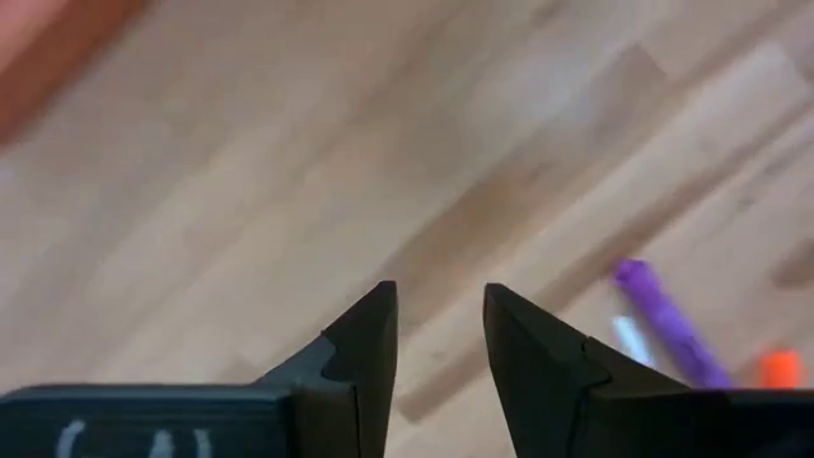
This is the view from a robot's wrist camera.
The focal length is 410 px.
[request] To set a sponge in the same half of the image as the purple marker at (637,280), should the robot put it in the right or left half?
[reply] right
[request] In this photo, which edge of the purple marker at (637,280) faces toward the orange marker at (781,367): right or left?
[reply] right
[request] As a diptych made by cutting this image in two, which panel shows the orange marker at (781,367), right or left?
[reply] right
